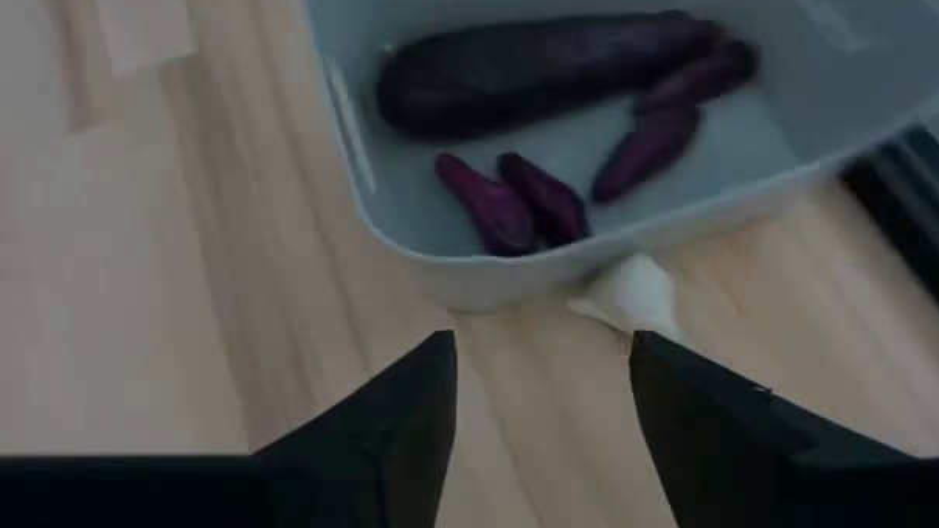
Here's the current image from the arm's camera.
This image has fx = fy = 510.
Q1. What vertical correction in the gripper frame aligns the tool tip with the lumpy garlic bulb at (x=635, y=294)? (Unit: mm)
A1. Down 23 millimeters.

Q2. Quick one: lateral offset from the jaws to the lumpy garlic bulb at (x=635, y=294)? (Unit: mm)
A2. Right 41 millimeters.

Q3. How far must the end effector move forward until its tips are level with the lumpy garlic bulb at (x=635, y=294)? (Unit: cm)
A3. Around 8.5 centimeters.

